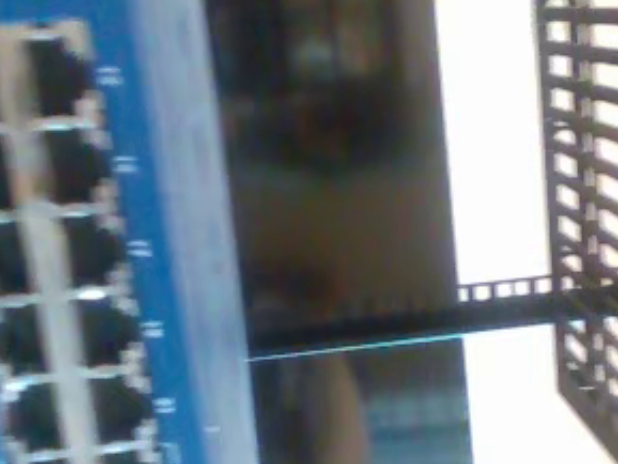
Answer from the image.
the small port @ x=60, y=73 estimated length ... 1.2 centimetres
